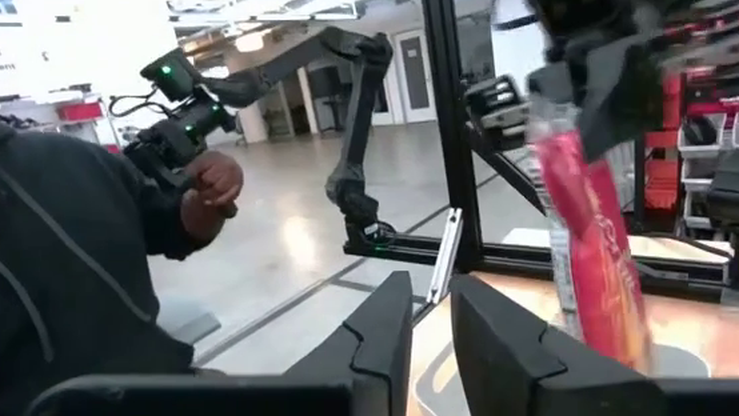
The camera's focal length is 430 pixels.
1. Pixel <458, 184> or pixel <312, 239>, which one's closer?
pixel <458, 184>
2. camera-to-pixel <278, 147> minus camera-to-pixel <507, 370> (metres)?
5.08 metres
3. Depth of pixel <248, 295> from the viewer (metres)?
2.59 metres
4. Where along the depth axis is pixel <286, 262>, counting from the camera (metres)?
2.98 metres
5. Quick one: depth of pixel <715, 346> (metres)?
0.42 metres
6. Please compute the straight-line distance between pixel <286, 262> and pixel <507, 370>. In metres, please.
3.00 metres
